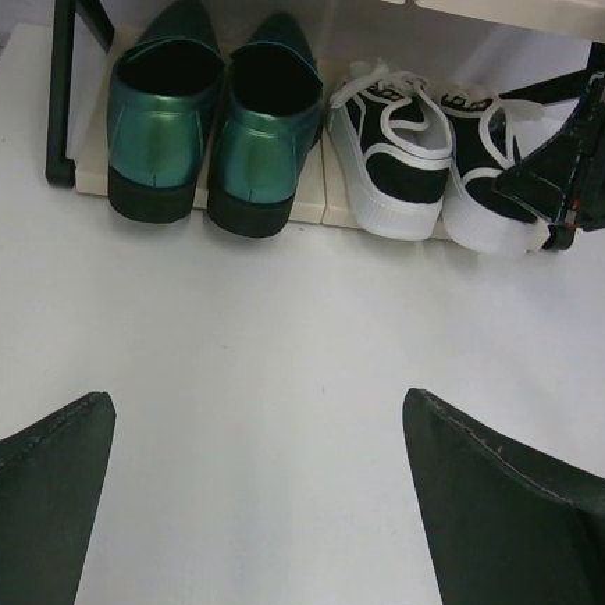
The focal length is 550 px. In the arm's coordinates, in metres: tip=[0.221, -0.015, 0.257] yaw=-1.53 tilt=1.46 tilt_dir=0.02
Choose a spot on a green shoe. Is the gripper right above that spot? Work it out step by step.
Green shoe: at (167, 79)
Going straight down, the gripper lands at: (197, 571)
Gap right in the picture ≈ -0.053 m
Gap up in the picture ≈ 0.346 m
Picture right, in the arm's axes = (cos(yaw), sin(yaw)) = (cos(-1.53), sin(-1.53)) = (0.041, -0.999)
Picture up, in the arm's axes = (-sin(yaw), cos(yaw)) = (0.999, 0.041)
Move = gap right * picture right + gap up * picture up = -0.053 * (0.041, -0.999) + 0.346 * (0.999, 0.041) = (0.343, 0.067) m
Goal = tip + move = (0.221, -0.015) + (0.343, 0.067) = (0.564, 0.052) m
Distance to move = sqrt(0.343^2 + 0.067^2) = 0.349 m
Lined up (within 0.02 m)? 0.349 >= 0.02, so no
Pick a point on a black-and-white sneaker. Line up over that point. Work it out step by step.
Black-and-white sneaker: at (390, 131)
Going straight down, the gripper lands at: (197, 571)
Gap right in the picture ≈ 0.132 m
Gap up in the picture ≈ 0.323 m
Picture right, in the arm's axes = (cos(yaw), sin(yaw)) = (cos(-1.53), sin(-1.53)) = (0.041, -0.999)
Picture up, in the arm's axes = (-sin(yaw), cos(yaw)) = (0.999, 0.041)
Move = gap right * picture right + gap up * picture up = 0.132 * (0.041, -0.999) + 0.323 * (0.999, 0.041) = (0.328, -0.119) m
Goal = tip + move = (0.221, -0.015) + (0.328, -0.119) = (0.549, -0.134) m
Distance to move = sqrt(0.328^2 + (-0.119)^2) = 0.349 m
Lined up before the move (within 0.02 m)? 0.349 >= 0.02, so no
